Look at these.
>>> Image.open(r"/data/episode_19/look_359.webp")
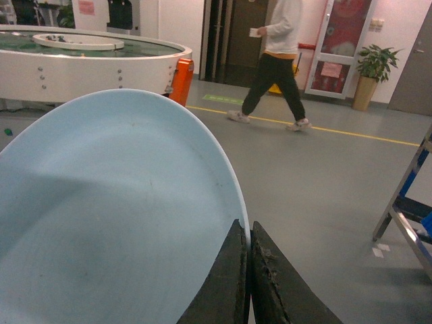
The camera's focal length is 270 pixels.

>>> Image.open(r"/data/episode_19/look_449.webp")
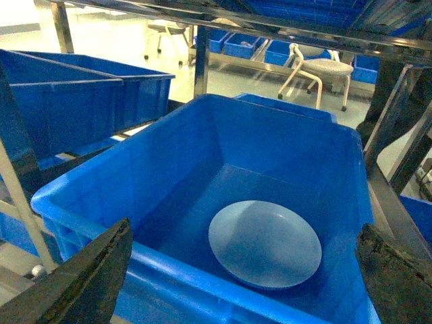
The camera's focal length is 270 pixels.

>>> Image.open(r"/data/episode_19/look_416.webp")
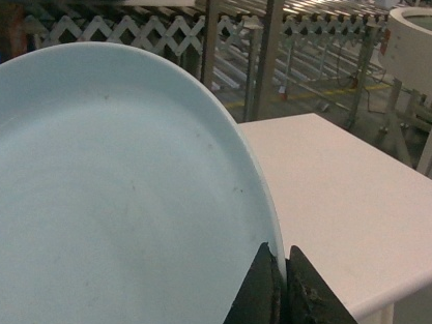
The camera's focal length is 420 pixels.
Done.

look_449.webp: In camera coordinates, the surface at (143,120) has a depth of 38.9 in.
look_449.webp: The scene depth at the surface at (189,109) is 20.6 in.
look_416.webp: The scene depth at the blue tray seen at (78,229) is 5.7 in.
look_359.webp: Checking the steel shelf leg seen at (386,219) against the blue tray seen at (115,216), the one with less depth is the blue tray.
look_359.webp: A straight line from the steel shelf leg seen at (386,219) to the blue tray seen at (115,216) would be 68.9 in long.
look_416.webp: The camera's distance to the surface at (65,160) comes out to 6.1 in.
